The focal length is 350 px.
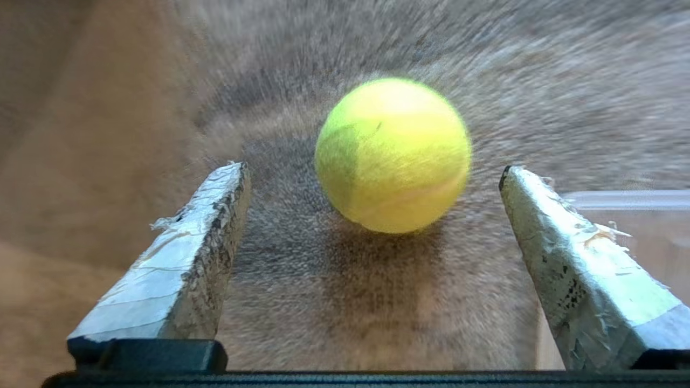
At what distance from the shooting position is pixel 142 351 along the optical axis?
0.211ft

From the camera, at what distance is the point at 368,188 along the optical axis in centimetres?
14.9

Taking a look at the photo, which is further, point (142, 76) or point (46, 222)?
point (46, 222)

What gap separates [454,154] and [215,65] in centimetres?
15.4

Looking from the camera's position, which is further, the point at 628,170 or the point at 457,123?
the point at 628,170

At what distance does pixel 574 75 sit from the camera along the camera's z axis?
0.176 meters

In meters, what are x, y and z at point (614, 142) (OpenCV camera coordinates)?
(0.139, -0.027, 0.175)

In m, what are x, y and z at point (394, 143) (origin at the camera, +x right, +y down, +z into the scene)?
(0.020, -0.022, 0.143)

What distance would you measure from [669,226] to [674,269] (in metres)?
0.023

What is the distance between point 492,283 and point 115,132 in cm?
25.6

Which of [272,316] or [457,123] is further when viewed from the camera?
[272,316]

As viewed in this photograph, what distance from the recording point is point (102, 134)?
0.230 m

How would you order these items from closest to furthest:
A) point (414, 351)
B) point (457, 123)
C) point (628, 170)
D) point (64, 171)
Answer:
point (457, 123), point (628, 170), point (414, 351), point (64, 171)

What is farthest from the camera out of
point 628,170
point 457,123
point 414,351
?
point 414,351

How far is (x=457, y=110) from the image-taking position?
7.33 inches

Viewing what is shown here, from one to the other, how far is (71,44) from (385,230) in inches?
9.44

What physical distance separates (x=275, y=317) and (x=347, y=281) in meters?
0.055

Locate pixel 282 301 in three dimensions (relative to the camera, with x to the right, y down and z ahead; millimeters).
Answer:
(-40, 67, 220)

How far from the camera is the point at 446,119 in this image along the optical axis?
0.458ft

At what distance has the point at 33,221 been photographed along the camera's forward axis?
0.251 m

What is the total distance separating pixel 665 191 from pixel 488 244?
90mm

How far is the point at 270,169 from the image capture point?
0.692 feet

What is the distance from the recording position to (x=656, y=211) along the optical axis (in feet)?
0.571
